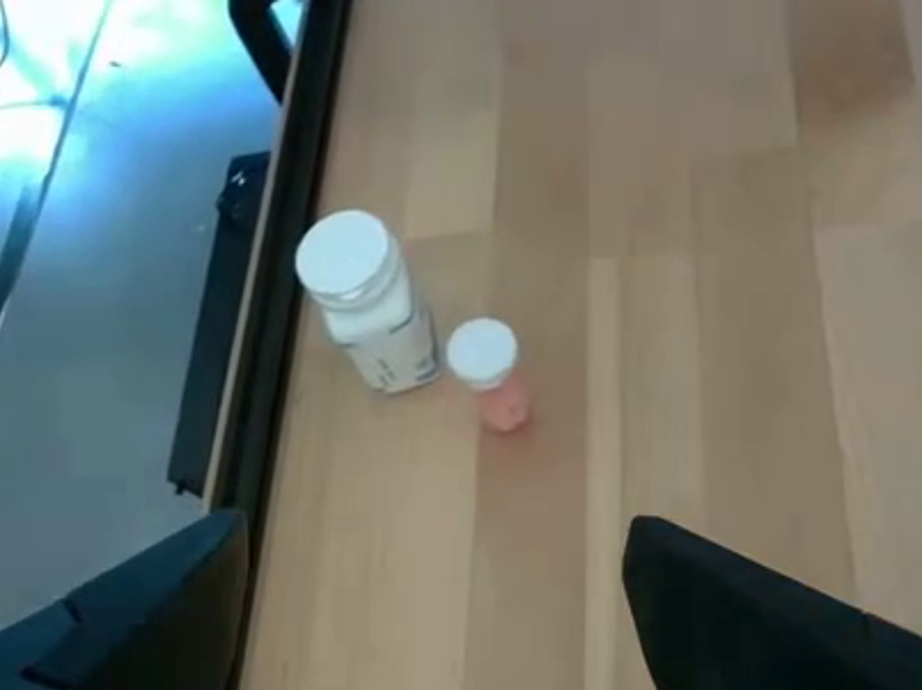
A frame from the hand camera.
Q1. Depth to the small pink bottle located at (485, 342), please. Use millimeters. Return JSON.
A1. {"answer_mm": 282}

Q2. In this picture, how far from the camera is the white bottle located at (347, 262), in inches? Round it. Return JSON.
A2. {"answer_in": 11}

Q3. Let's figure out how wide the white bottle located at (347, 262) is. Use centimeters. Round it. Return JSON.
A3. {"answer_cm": 4}

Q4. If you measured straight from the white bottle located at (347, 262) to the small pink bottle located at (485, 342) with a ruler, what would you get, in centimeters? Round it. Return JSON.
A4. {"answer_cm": 6}

